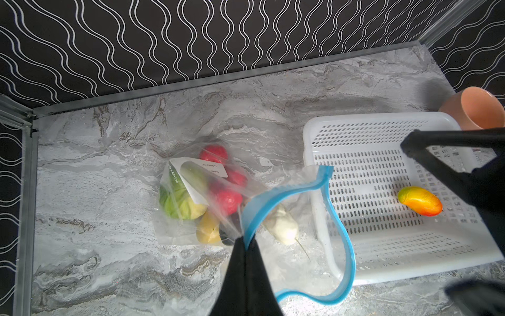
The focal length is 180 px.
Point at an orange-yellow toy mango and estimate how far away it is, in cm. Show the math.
Pixel: (420, 201)
Edges: (414, 211), (427, 190)
Span in pixels = sqrt((427 - 414)^2 + (211 - 190)^2) = 25 px
Actual span: about 5.1 cm
Depth = focal length * actual span / span in pixels = 180 * 5.1 / 25 = 36.7 cm
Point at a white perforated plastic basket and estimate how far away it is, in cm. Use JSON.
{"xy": [355, 120], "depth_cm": 35.8}
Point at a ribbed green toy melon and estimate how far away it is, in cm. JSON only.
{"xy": [175, 199], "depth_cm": 30.4}
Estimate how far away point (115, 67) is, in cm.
39.1
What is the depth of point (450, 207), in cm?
38.1
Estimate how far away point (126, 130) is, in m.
0.403
